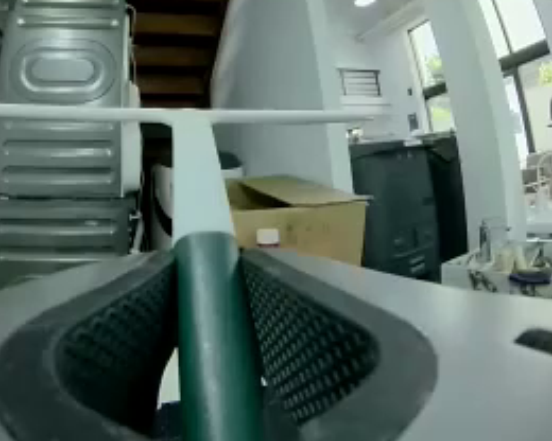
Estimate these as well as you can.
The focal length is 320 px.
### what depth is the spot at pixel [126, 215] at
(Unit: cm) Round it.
103 centimeters

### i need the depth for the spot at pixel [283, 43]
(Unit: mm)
1464 millimeters

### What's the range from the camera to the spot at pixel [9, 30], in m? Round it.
0.72 meters

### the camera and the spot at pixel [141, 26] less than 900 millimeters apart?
no

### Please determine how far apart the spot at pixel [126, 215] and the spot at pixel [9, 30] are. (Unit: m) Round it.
0.80 meters

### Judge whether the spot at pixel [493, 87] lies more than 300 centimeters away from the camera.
no

